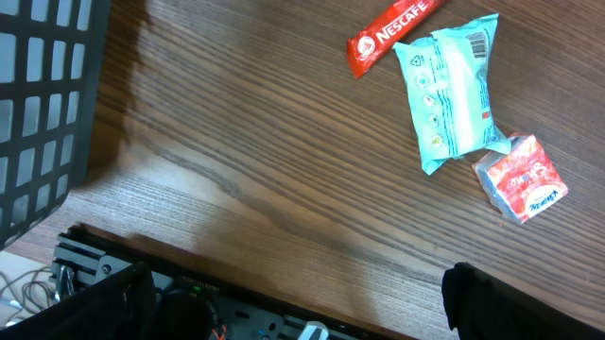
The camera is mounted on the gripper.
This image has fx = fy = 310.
Relative to the end effector, the red Nescafe stick sachet falls on the right.
Measured along the approach axis, the fingertips are short of the barcode by 8 inches.
The remaining forward travel before the fingers are even with the red Nescafe stick sachet is 9 inches.
Seen from the wrist camera, the barcode is offset from the fingertips by 6 inches to the right.
The gripper-frame vertical offset from the gripper line to the red Nescafe stick sachet comes out to 2 inches up.
